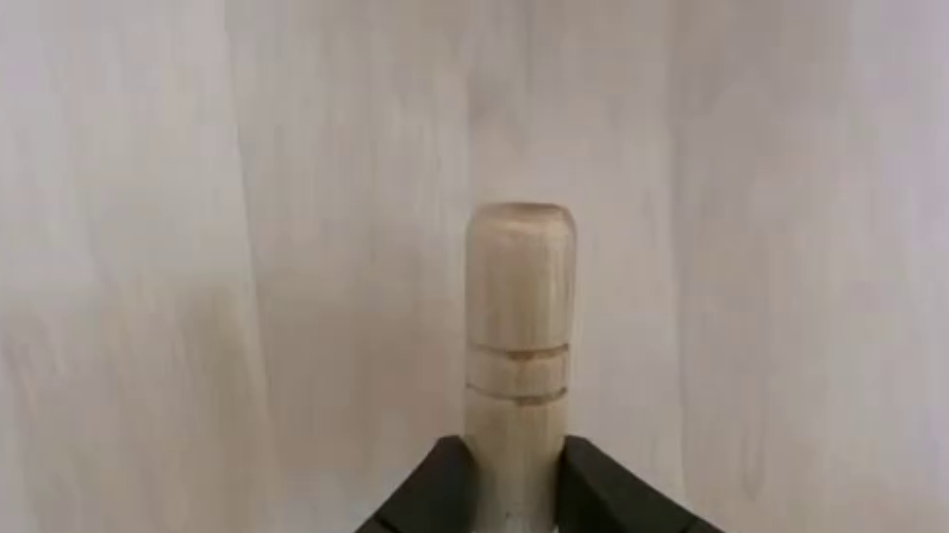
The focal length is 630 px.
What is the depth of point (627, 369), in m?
0.144
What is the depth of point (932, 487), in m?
0.168
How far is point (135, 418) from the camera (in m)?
0.120
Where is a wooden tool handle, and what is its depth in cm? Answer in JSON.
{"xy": [518, 241], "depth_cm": 8.5}
